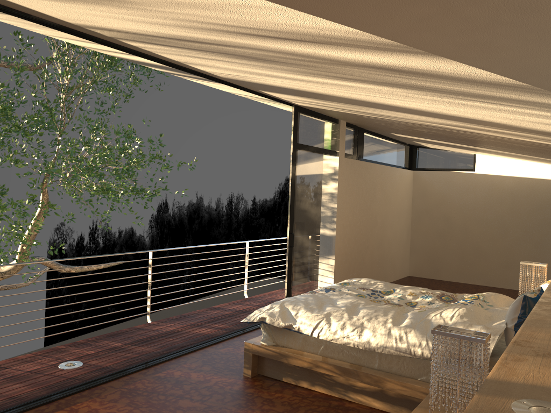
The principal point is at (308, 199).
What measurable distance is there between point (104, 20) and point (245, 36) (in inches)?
34.3

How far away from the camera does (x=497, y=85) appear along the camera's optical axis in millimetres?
2579

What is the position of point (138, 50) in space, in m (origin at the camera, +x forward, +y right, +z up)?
(3.57, -1.28, 1.12)

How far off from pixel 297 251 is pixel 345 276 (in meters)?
1.30

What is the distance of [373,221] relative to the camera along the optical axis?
24.4 feet

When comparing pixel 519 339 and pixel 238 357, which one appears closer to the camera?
pixel 519 339

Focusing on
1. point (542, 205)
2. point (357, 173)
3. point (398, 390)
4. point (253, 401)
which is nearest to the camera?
point (398, 390)

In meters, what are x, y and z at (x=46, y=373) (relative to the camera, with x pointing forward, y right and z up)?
(3.61, -1.99, -1.32)

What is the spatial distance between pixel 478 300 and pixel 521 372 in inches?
105

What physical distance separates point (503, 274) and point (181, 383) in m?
6.21

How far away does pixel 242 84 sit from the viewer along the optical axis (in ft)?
14.7

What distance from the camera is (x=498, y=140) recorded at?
5.41 meters

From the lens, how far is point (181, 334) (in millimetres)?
4712

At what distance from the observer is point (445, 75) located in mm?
2556

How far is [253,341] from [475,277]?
5648mm

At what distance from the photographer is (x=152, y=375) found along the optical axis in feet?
12.1

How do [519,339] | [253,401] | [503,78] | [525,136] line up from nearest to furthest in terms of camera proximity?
[519,339] < [503,78] < [253,401] < [525,136]

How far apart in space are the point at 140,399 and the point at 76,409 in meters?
0.39

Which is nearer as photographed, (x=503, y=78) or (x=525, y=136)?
(x=503, y=78)

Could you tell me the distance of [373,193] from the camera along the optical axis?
740 centimetres

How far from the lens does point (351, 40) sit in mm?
2172

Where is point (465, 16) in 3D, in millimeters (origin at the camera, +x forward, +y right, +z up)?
(1791, 592, 688)

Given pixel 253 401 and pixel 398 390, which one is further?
pixel 253 401
